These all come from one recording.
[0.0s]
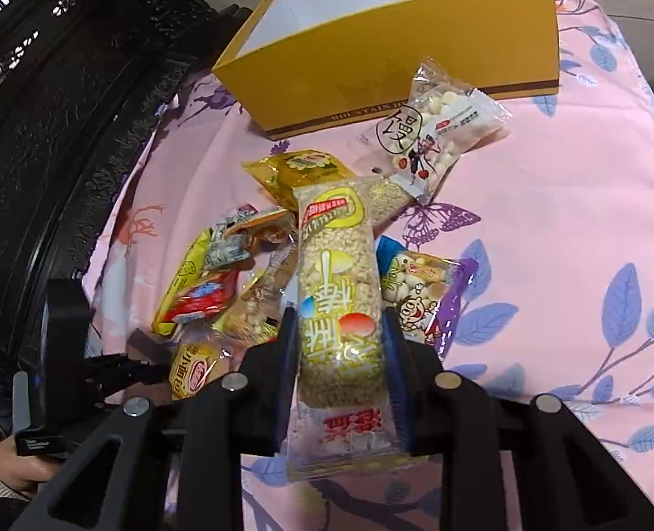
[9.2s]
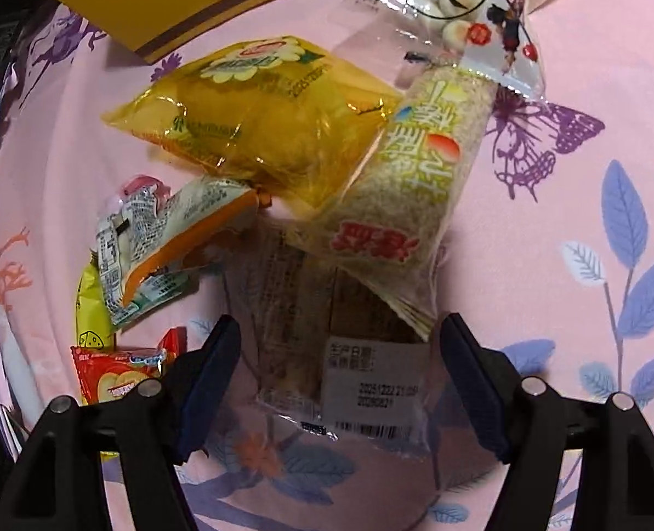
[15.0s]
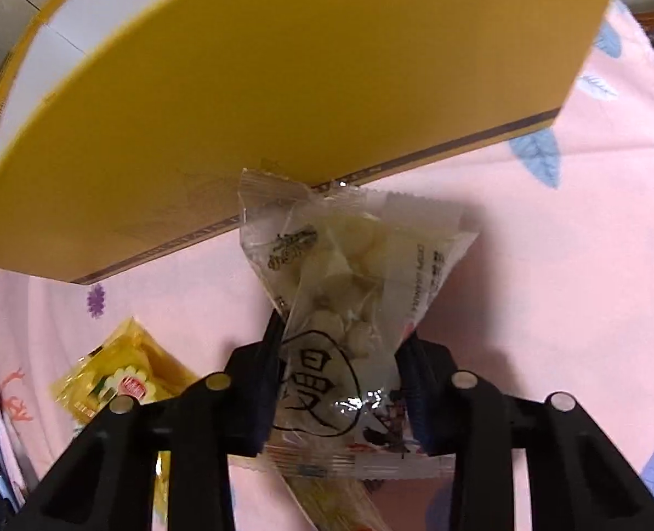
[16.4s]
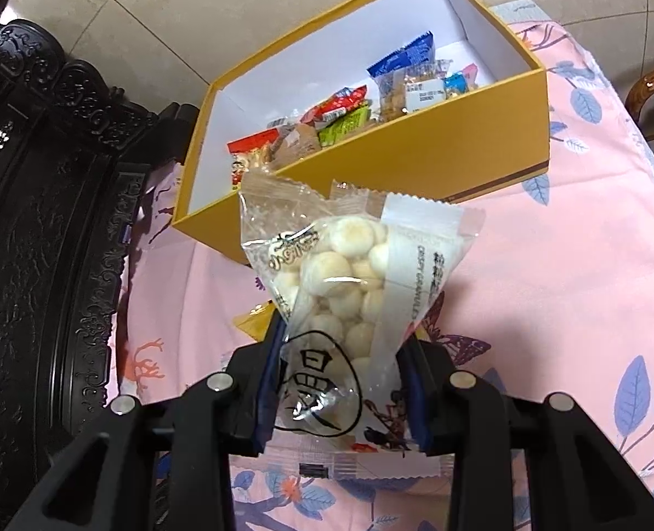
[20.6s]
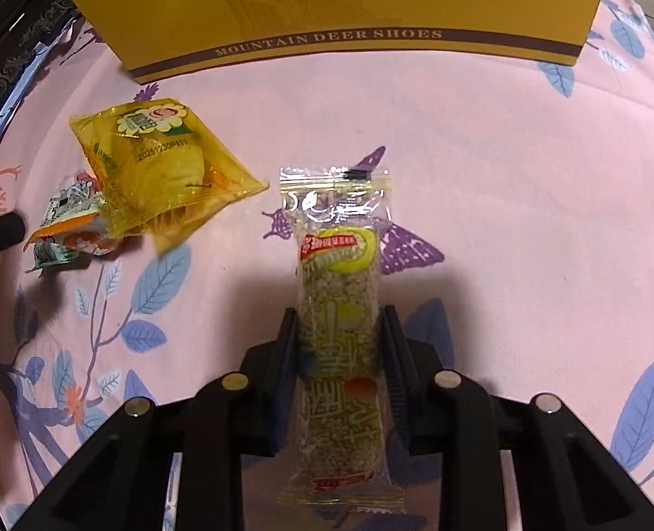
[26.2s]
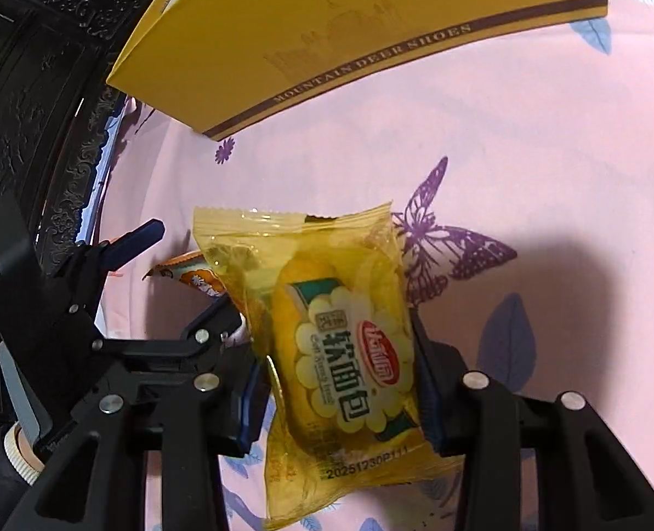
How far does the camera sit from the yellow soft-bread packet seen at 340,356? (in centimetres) approximately 9.8 centimetres
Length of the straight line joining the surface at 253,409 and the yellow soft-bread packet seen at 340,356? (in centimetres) approximately 3.0 centimetres
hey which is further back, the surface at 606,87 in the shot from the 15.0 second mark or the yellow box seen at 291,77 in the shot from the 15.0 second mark the surface at 606,87 in the shot from the 15.0 second mark
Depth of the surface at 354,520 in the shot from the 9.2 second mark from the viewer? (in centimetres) approximately 13.0 centimetres
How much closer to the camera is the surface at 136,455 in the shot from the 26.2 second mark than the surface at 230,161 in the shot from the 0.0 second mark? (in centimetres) 35.0 centimetres
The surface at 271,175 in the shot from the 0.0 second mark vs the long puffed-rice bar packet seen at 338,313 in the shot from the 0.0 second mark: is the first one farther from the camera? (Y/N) Y
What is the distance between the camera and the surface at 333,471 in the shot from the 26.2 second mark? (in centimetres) approximately 9.6 centimetres
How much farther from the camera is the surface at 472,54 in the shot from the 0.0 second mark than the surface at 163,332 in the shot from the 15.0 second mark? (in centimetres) 3.9 centimetres
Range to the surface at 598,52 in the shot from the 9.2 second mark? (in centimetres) approximately 9.8 centimetres
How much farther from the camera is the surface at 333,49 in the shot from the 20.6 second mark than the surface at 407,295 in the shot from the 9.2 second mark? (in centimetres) 9.4 centimetres
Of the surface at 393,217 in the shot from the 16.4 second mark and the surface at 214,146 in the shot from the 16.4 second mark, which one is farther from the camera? the surface at 214,146 in the shot from the 16.4 second mark
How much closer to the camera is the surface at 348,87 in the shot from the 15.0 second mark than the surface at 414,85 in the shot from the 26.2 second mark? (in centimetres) 9.0 centimetres
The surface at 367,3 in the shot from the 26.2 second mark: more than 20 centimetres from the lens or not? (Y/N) N
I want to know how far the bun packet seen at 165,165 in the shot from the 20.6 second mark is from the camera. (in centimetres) approximately 12.9 centimetres
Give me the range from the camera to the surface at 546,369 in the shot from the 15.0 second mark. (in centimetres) approximately 11.7 centimetres
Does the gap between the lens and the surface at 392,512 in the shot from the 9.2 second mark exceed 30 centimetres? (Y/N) N
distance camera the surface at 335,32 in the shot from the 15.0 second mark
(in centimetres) approximately 6.2 centimetres
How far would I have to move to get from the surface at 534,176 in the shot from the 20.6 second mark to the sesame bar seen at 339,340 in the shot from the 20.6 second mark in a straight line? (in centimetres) approximately 11.6 centimetres
